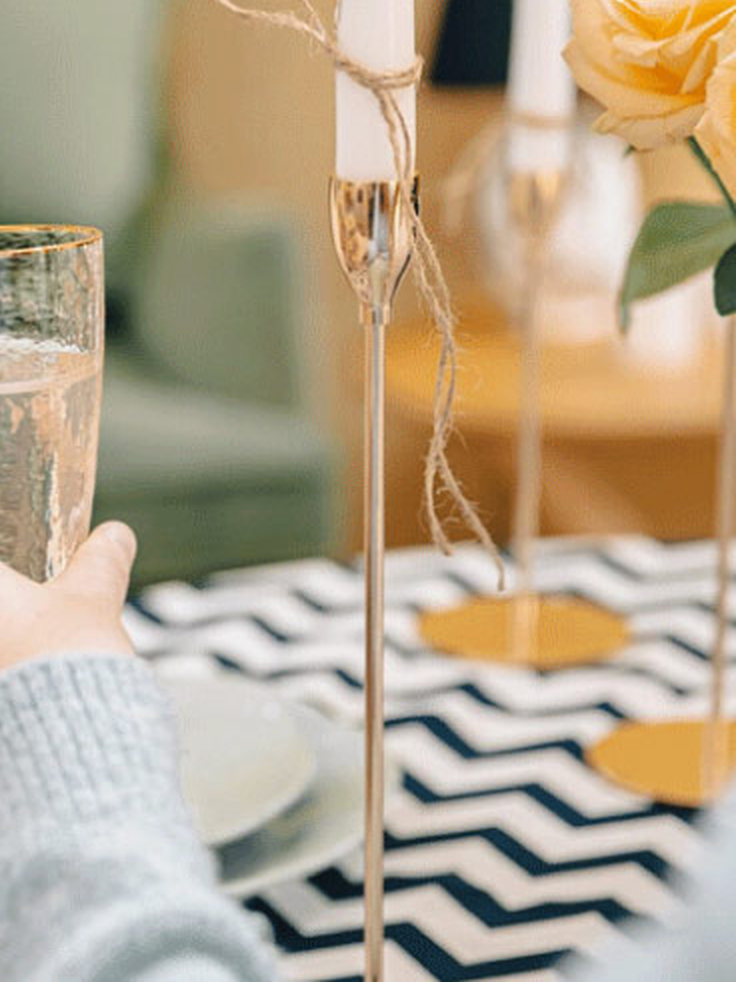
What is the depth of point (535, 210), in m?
1.270
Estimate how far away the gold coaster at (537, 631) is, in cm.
126.8
